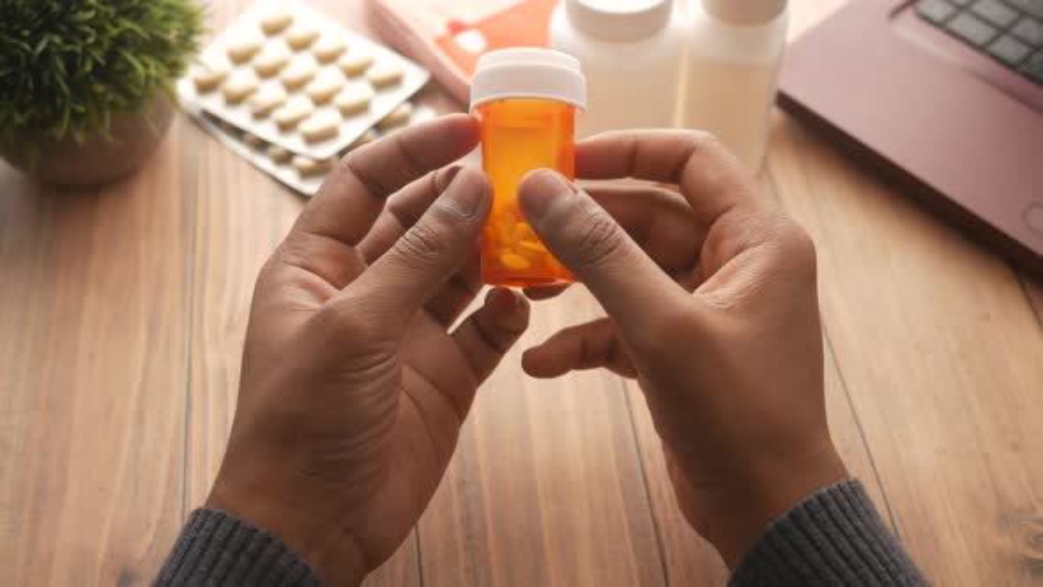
### camera to the white bottle cap at 529,76 distance pls
Answer in centimetres.
42.6

### What's the straight distance from the orange pill bottle at 522,147 over to point 225,221, in centimetres?
18.0

### the depth at the orange pill bottle at 522,147, in centimetres?
44.8

### Where along the depth axis is point 752,358, counting from the camera, in centimetres?
41.7

### In this picture, how far from the camera is point 974,64, in centimetres?
59.9

### how far between the white bottle cap at 529,76 and point 974,64
Answer in centimetres.
25.0

### Distance of point 439,78 relative to point 752,358, in centimetres?
25.5

### Estimate how far from the lens point 439,78 is. Answer in centimetres.
62.6

